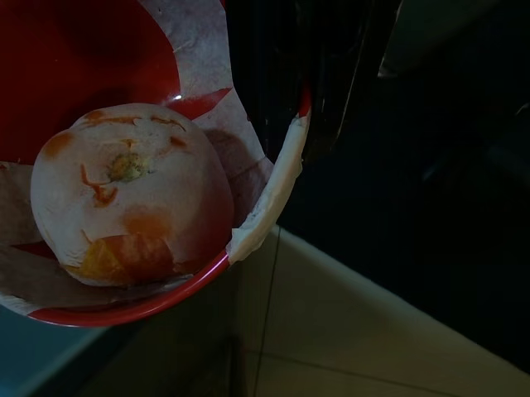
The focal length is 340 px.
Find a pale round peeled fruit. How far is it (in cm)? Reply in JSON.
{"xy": [132, 193], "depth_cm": 9.2}
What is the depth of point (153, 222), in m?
0.09
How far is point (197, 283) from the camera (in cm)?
8.3
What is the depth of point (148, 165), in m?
0.10
